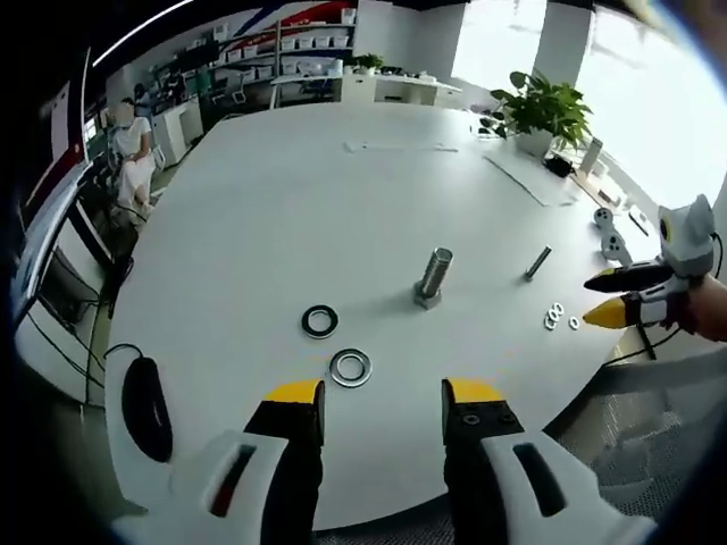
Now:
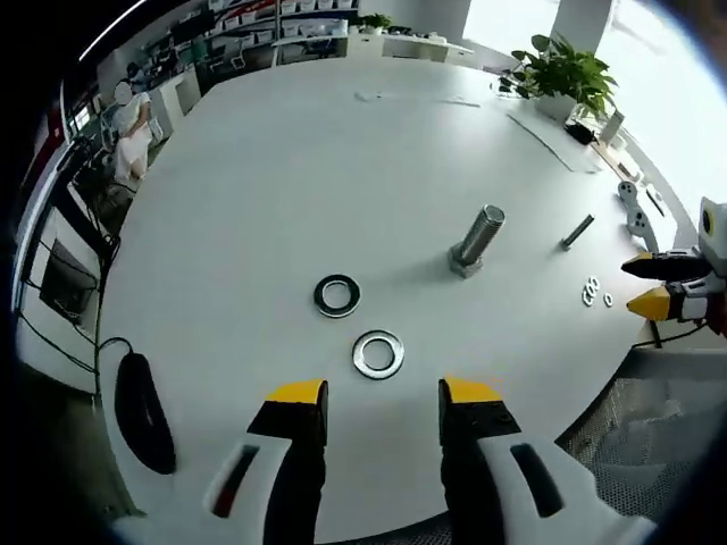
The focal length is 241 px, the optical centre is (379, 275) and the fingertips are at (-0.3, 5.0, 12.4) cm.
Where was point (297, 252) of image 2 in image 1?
[288, 286]
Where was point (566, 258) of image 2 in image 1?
[529, 288]
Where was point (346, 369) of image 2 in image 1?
[325, 378]
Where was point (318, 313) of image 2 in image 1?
[304, 335]
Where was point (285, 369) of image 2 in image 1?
[276, 378]
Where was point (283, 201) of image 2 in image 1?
[277, 242]
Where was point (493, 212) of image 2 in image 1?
[442, 253]
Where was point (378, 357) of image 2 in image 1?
[351, 370]
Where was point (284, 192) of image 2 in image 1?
[279, 234]
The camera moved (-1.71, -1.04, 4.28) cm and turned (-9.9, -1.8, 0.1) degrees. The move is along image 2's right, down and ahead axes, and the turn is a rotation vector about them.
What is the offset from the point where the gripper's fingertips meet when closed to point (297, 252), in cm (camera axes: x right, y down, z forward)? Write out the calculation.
Match in image 1: (288, 286)
Lens distortion: small
Without the rotation = (288, 286) rotated by (9.9, 1.8, -0.1) degrees = (296, 244)
Shift in y = 244 - 252 = -8 px, too small to triangulate
Depth ≈ 20.2 cm
Right of the camera ≈ -7.3 cm
Down from the camera ≈ -2.0 cm
From the fingertips = (right, down, depth) - fingertips = (-7.3, -2.0, 20.2) - (-0.3, 5.0, 12.4) = (-7.0, -7.0, 7.8) cm
Between the fingers? no
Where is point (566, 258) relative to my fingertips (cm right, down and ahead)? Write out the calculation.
Match in image 1: (529, 288)
Lens distortion: too large to triangulate
Depth ≈ 22.7 cm
Right of the camera ≈ 22.7 cm
Down from the camera ≈ -2.1 cm
From the fingertips = (right, down, depth) - fingertips = (22.7, -2.1, 22.7) - (-0.3, 5.0, 12.4) = (23.0, -7.1, 10.3) cm
Between the fingers? no
